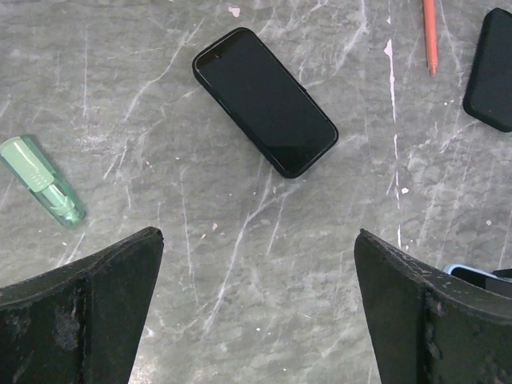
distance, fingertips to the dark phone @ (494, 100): 39.5 cm
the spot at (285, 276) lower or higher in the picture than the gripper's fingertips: lower
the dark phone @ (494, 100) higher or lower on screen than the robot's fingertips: higher
